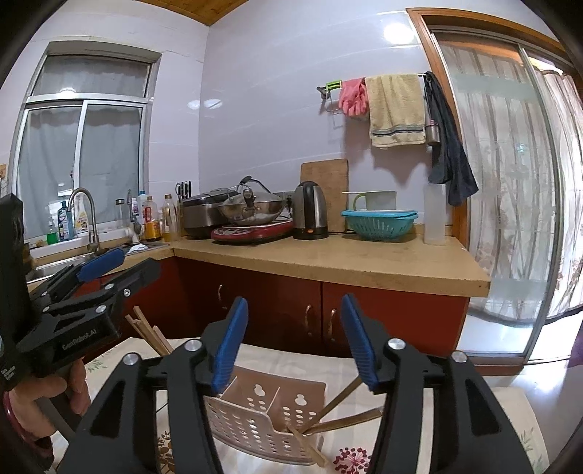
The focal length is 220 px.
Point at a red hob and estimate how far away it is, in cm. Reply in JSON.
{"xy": [229, 234], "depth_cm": 86.1}
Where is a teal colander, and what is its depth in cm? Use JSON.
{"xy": [383, 226], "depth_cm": 72.7}
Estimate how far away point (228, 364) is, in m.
0.083
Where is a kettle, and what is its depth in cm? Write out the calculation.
Pixel: (310, 218)
Edges: (293, 211), (326, 209)
Span in pixels = √((326 − 293)² + (211 − 209)²) = 33 px
True span ≈ 13.3 cm
Distance from the camera = focal length × true span ÷ span in pixels = 220 × 13.3 ÷ 33 = 88.7 cm
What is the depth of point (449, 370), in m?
0.063
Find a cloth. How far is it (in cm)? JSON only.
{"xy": [395, 97], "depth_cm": 72.5}
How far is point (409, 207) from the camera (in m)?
0.897
